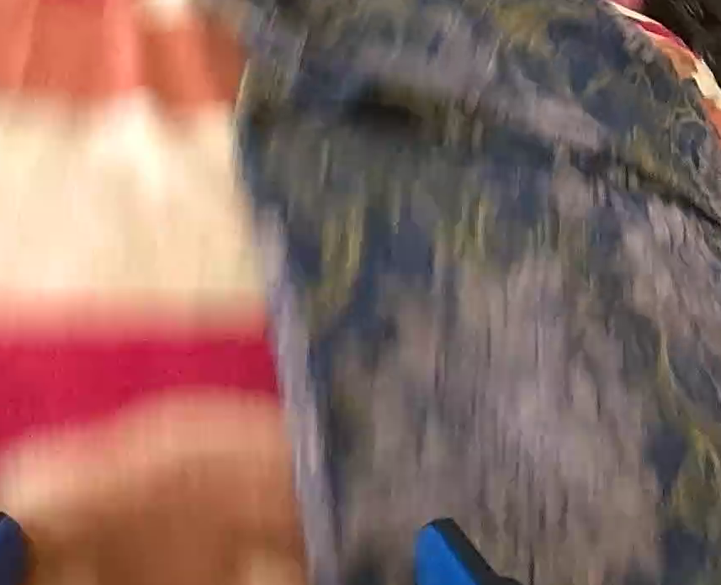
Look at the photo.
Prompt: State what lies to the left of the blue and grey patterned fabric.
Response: A fabric with orange, cream and pink stripes is to the left of it.

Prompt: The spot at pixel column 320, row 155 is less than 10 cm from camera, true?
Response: no

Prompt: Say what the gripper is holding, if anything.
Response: nothing that can be seen

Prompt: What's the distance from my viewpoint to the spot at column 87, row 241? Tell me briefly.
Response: It's roughly 13.1 cm from the lens.

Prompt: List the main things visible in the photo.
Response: striped fabric, blue-grey patterned fabric, blue gripper tips

